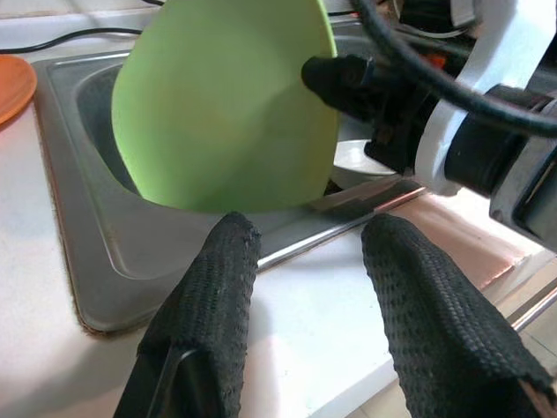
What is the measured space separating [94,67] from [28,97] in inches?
4.51

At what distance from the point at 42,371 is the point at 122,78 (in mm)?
257

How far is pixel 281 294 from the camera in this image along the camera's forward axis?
0.534 feet

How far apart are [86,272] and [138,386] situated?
0.13m

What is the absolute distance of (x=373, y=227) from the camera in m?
0.09

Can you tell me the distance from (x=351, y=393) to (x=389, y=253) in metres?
0.09

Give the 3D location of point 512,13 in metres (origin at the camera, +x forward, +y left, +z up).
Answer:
(0.123, -0.082, 0.069)

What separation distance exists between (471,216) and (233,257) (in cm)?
18.8

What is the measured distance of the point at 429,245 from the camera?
0.08 m

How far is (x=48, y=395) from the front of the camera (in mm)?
124

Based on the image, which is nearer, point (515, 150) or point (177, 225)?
point (515, 150)

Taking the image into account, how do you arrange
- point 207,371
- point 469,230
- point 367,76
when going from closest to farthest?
point 207,371 < point 367,76 < point 469,230

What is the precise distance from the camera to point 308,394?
13.2 cm

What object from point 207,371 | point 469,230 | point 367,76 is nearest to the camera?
point 207,371

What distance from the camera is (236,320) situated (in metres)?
0.07

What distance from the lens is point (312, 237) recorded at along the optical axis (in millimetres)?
187

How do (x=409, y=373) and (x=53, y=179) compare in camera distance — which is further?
(x=53, y=179)

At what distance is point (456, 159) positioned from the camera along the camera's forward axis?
14.5 cm

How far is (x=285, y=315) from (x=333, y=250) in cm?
4.6

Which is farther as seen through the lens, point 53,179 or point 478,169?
point 53,179

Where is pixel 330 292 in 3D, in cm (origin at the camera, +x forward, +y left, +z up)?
(16.6, -2.4, -3.9)

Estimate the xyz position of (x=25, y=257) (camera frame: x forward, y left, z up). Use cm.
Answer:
(17.1, 12.3, -2.4)

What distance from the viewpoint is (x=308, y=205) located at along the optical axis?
208mm
